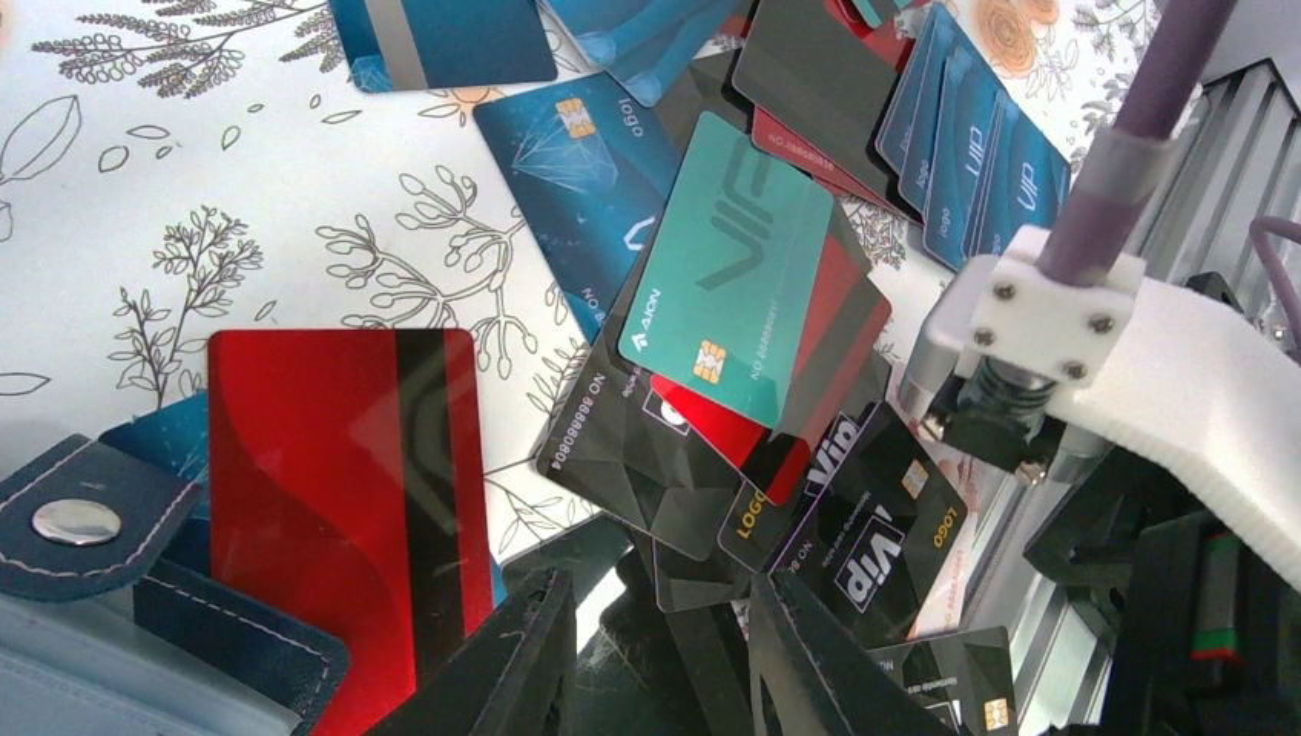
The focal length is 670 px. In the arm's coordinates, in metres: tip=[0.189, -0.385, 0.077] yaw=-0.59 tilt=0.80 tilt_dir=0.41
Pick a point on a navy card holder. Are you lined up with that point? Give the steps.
Navy card holder: at (94, 615)
Going straight down, the gripper lands at: (523, 570)
Offset right in the picture ≈ -0.076 m
Offset up in the picture ≈ -0.003 m
Picture right, in the arm's axes = (cos(yaw), sin(yaw)) = (cos(-0.59), sin(-0.59)) = (0.831, -0.556)
Picture up, in the arm's axes = (-sin(yaw), cos(yaw)) = (0.556, 0.831)
Move = offset right * picture right + offset up * picture up = -0.076 * (0.831, -0.556) + (-0.003) * (0.556, 0.831) = (-0.065, 0.040) m
Goal = tip + move = (0.189, -0.385) + (-0.065, 0.040) = (0.124, -0.345) m
Distance to move = sqrt((-0.065)^2 + 0.040^2) = 0.076 m
Lined up (within 0.02 m)? 0.076 >= 0.02, so no
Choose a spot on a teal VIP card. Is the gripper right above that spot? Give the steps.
Teal VIP card: at (727, 293)
Going straight down, the gripper lands at: (523, 570)
Offset right in the picture ≈ 0.059 m
Offset up in the picture ≈ 0.076 m
Picture right, in the arm's axes = (cos(yaw), sin(yaw)) = (cos(-0.59), sin(-0.59)) = (0.831, -0.556)
Picture up, in the arm's axes = (-sin(yaw), cos(yaw)) = (0.556, 0.831)
Move = offset right * picture right + offset up * picture up = 0.059 * (0.831, -0.556) + 0.076 * (0.556, 0.831) = (0.091, 0.030) m
Goal = tip + move = (0.189, -0.385) + (0.091, 0.030) = (0.280, -0.355) m
Distance to move = sqrt(0.091^2 + 0.030^2) = 0.096 m
Lined up (within 0.02 m)? 0.096 >= 0.02, so no
